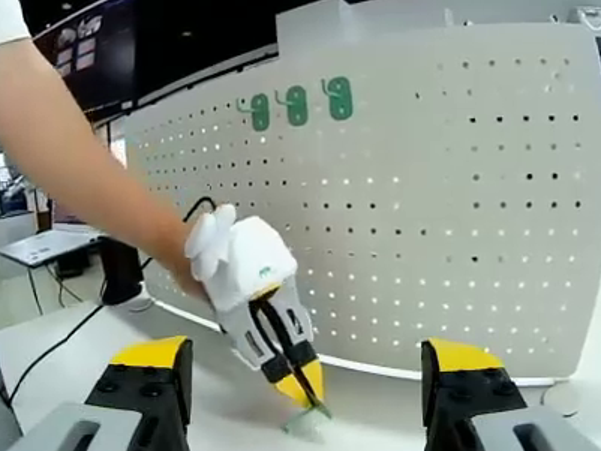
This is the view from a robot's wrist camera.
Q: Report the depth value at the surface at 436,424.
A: 2.7 in.
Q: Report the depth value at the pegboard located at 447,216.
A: 10.8 in.
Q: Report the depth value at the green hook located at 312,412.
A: 10.7 in.
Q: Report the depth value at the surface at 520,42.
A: 7.8 in.
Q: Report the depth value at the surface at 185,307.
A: 20.8 in.
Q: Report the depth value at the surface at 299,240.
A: 14.4 in.
